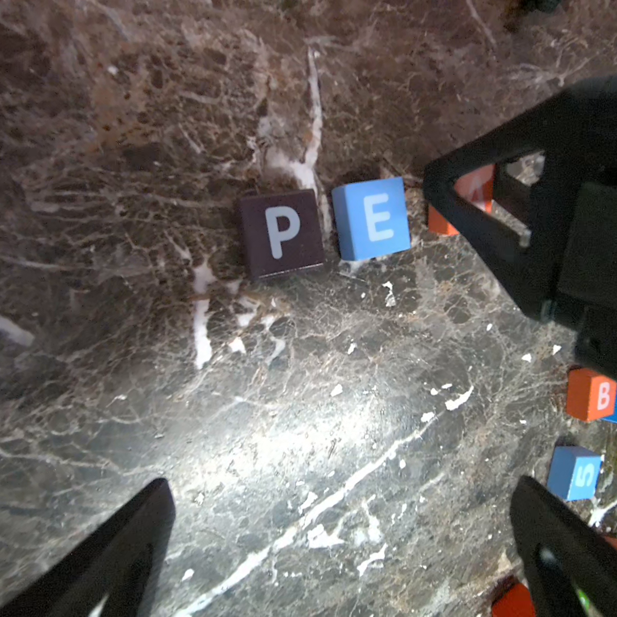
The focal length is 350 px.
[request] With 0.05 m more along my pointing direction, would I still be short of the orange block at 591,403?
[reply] yep
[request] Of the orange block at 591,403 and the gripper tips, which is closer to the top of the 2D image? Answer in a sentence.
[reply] The orange block at 591,403 is nearer the top of the 2D image than the gripper tips.
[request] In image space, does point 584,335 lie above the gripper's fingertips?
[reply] Yep.
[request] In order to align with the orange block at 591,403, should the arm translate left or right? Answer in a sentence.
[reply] Horizontally, the orange block at 591,403 is offset from the gripper to the right.
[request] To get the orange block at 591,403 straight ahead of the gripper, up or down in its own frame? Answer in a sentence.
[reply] In the end effector's frame, pointing straight at the orange block at 591,403 requires the gripper to move down.
